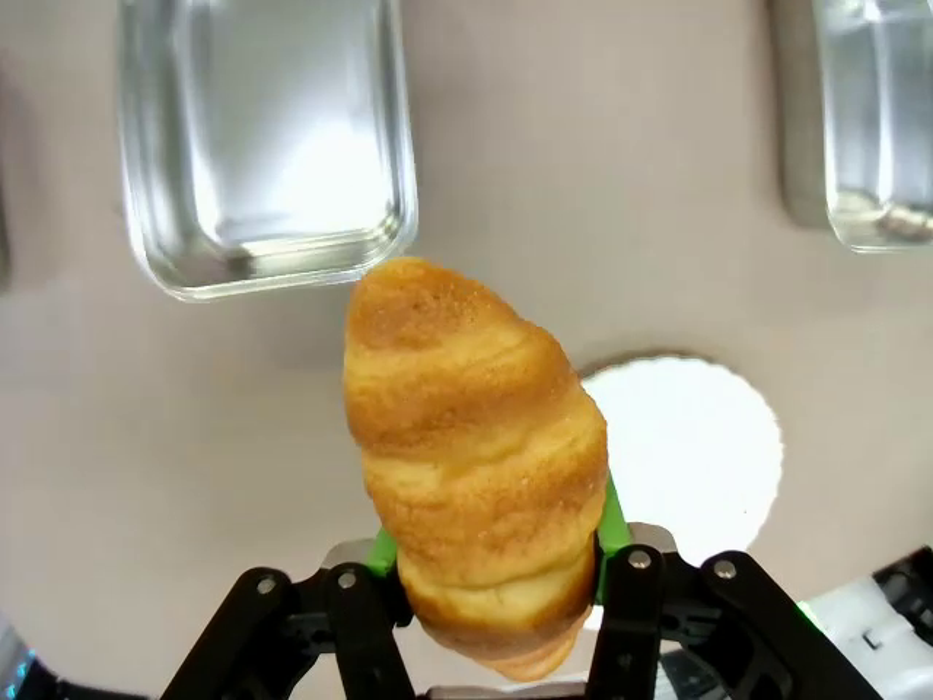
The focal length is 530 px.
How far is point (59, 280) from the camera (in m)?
0.25
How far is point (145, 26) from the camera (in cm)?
18.2
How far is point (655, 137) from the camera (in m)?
0.26
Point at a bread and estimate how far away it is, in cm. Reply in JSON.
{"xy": [477, 429], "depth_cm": 9.6}
